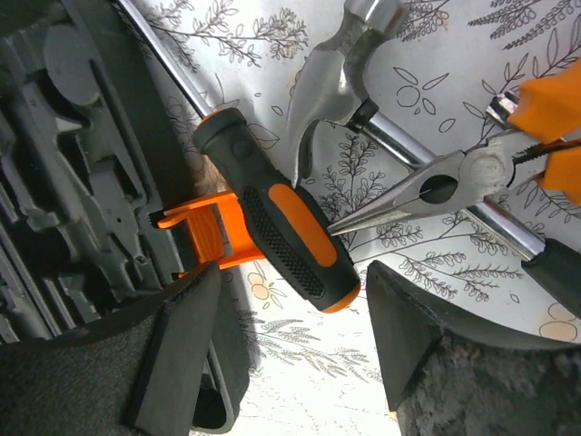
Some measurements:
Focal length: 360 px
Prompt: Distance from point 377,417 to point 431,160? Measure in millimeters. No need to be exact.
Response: about 157 millimetres

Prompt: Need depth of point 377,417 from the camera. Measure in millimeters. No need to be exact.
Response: about 204 millimetres

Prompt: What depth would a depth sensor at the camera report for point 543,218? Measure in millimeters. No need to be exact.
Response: about 129 millimetres

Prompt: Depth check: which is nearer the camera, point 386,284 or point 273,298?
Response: point 386,284

